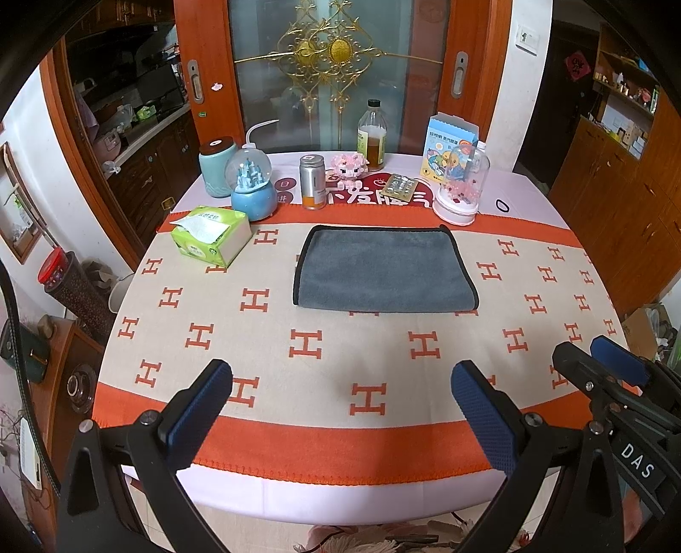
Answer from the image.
Operator: The bottle at pixel (371, 138) is how far from the grey towel at pixel (383, 269) in mm?
Robot: 368 mm.
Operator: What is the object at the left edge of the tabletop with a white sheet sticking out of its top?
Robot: It is a pack of tissues.
Operator: Of the blue snow globe at pixel (253, 187) and the bottle at pixel (371, 138), which is a longer way from the camera?
Robot: The bottle.
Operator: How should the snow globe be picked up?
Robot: Grip it gently by its solid base and keep it upright, since the clear dome may break.
Operator: Would you say the domed ornament at pixel (460, 187) is behind the spot at pixel (396, 69), depth-wise, from the camera's view? Return a boolean.
Robot: False
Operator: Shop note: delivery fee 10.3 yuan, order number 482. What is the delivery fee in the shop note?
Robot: 10.3 yuan
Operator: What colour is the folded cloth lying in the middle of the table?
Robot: Grey with a black edge
